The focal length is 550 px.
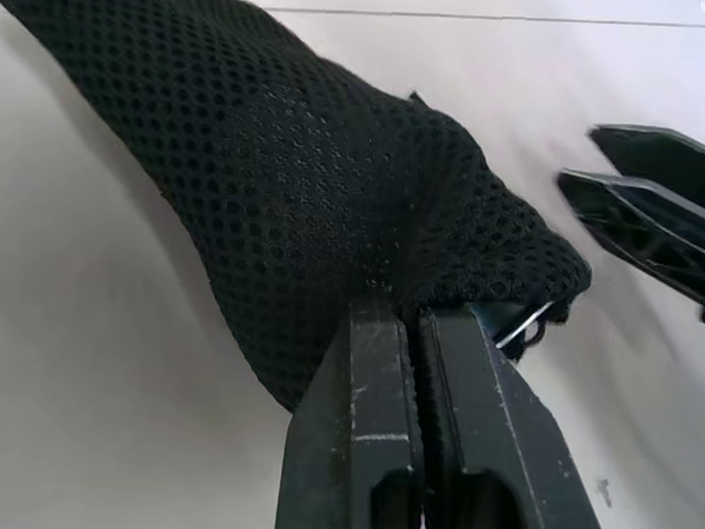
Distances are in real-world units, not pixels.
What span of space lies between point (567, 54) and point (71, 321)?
287mm

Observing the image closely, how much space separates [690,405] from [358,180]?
0.572 feet

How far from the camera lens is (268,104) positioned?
0.125m

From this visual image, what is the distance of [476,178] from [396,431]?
0.227 ft

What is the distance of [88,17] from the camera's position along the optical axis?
0.133 meters

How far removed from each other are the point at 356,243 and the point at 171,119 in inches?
2.05

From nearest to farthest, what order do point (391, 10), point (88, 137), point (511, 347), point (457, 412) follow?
point (457, 412) < point (511, 347) < point (88, 137) < point (391, 10)

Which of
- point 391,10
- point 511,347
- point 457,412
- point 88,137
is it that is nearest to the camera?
point 457,412

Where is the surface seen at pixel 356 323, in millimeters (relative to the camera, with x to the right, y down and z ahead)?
(1, 8, 78)

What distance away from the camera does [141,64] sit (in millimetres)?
129

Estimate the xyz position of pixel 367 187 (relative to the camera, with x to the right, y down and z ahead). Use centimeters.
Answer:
(0.3, -1.7, 11.9)

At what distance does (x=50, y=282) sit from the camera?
0.387 feet

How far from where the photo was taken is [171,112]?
124 millimetres

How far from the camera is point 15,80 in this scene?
138 mm

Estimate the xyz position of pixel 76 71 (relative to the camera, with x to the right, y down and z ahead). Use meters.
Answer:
(-0.068, -0.048, 0.132)

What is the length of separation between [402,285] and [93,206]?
82 millimetres

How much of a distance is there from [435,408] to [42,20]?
14.1cm

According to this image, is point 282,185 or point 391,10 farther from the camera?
point 391,10

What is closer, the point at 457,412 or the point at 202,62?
the point at 457,412

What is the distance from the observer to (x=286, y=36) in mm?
164

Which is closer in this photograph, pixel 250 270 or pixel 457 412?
pixel 457 412

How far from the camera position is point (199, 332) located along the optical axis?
4.90 inches

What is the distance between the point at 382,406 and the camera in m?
0.064
